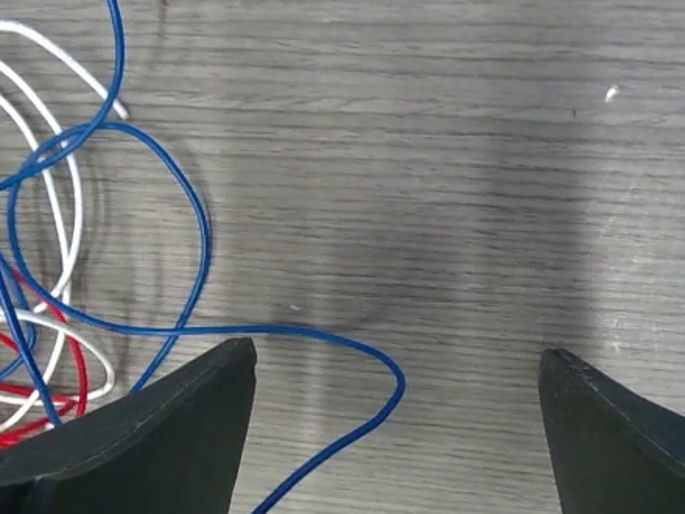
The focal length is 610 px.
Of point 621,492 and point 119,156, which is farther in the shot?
point 119,156

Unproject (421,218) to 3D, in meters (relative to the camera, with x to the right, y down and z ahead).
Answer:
(0.019, -0.009, 0.147)

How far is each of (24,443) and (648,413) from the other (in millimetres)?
96

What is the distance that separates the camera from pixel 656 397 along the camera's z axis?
142 millimetres

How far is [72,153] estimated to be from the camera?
163mm

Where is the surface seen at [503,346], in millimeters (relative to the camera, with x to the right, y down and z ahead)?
(40, 22, 148)

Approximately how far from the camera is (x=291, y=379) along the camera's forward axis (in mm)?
161

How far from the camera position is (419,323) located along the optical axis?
0.151 m

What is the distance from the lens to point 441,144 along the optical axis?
14.4 centimetres

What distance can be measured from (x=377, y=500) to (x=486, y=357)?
0.050 meters

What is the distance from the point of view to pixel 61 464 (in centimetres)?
7.9

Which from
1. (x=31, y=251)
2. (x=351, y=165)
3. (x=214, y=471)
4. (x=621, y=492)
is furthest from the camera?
(x=31, y=251)

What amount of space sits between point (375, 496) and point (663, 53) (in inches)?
5.12

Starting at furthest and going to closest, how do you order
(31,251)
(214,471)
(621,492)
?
(31,251)
(214,471)
(621,492)

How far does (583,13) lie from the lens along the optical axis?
13.3cm

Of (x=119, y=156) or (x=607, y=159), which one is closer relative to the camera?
(x=607, y=159)

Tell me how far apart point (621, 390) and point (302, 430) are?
3.40 inches

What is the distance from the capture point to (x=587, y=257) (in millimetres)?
140

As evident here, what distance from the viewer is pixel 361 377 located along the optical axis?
6.18 inches

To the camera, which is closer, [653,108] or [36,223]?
[653,108]

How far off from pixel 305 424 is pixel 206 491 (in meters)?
0.046

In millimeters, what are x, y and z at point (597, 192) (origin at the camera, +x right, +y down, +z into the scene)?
(59, -15, 138)

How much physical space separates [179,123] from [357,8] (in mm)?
51
